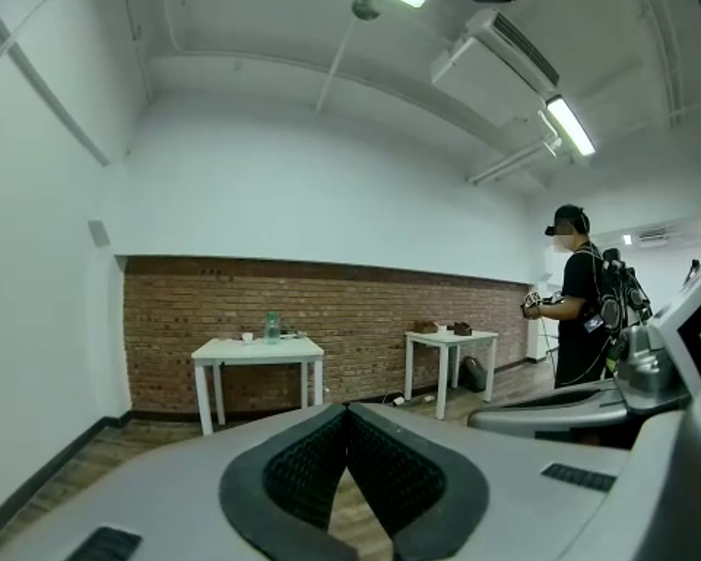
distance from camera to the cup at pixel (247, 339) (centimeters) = 137.1
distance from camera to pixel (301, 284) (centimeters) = 194.8
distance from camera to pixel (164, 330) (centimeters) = 146.2
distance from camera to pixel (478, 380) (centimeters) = 232.3
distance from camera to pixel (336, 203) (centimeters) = 201.1
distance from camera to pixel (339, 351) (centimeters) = 200.8
